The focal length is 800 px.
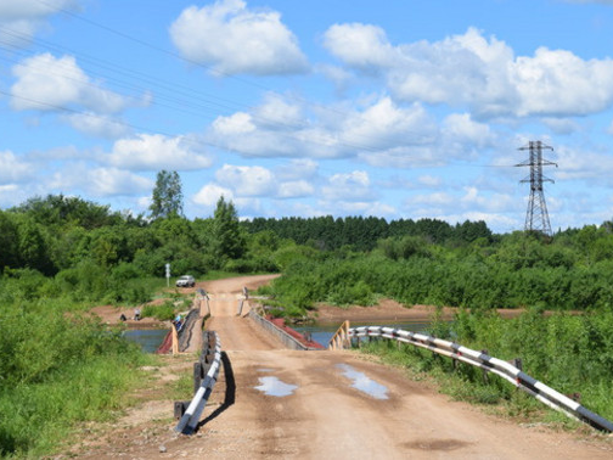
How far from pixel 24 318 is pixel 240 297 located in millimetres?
46309

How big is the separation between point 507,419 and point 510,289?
68625 mm

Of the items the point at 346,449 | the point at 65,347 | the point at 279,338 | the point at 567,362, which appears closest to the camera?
the point at 346,449

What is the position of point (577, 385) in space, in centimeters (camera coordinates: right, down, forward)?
(522, 299, 1541)

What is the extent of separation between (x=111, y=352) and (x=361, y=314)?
171 ft

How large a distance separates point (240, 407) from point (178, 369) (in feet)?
23.5

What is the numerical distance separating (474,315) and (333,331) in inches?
1267

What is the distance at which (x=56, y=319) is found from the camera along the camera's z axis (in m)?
22.7

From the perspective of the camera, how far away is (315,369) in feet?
65.8

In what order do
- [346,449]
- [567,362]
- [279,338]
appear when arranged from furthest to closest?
1. [279,338]
2. [567,362]
3. [346,449]

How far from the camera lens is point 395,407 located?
14.2 m

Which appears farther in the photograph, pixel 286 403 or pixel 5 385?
pixel 5 385

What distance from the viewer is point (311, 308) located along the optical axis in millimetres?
73563

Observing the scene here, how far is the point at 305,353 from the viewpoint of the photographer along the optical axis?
82.7ft

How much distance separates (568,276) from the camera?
7904 cm

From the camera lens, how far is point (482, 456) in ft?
33.7

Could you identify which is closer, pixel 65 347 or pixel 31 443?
pixel 31 443

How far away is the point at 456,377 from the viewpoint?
17.1 m

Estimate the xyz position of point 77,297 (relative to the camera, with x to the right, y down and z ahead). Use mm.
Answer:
(-9977, 2939, 34735)

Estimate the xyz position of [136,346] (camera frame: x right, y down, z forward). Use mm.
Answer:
(-5578, 3820, 26241)

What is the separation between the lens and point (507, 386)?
1554 cm

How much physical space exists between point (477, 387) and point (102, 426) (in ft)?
23.5

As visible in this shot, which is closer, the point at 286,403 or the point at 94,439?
the point at 94,439
